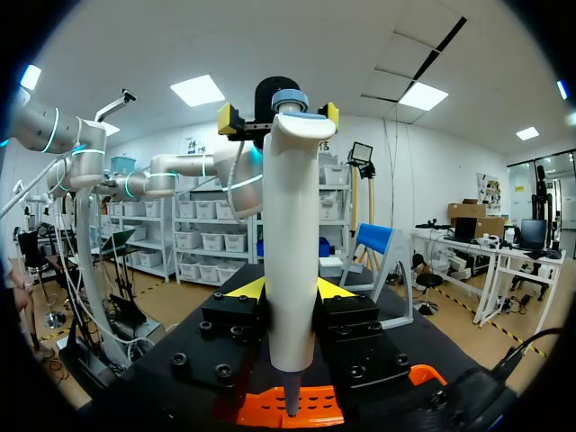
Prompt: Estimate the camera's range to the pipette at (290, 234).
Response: Approx. 83 millimetres.

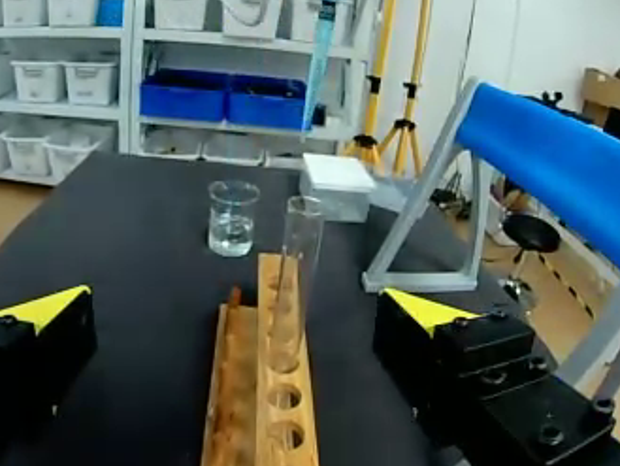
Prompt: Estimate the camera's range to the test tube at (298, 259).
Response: Approx. 220 millimetres.

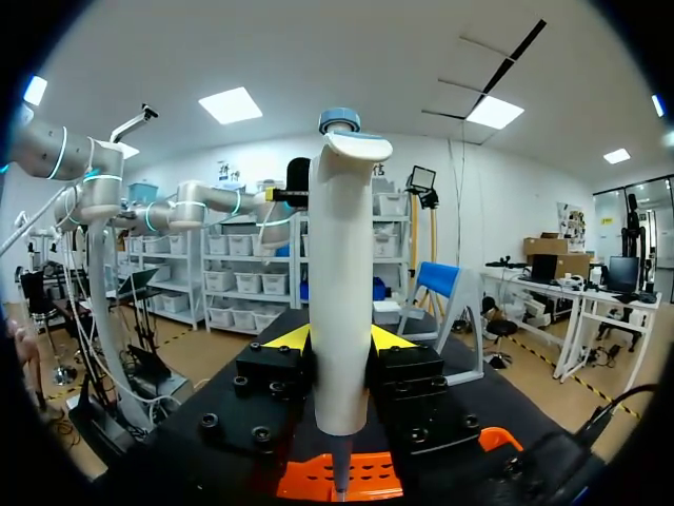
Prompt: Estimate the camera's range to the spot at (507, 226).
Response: Approx. 2652 millimetres.

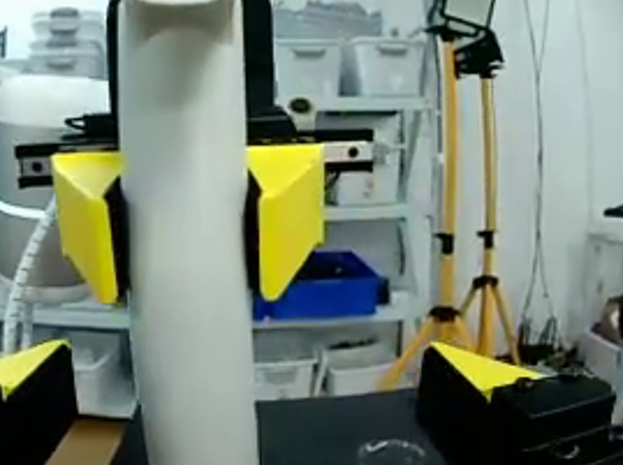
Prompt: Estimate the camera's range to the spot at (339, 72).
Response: Approx. 1851 millimetres.

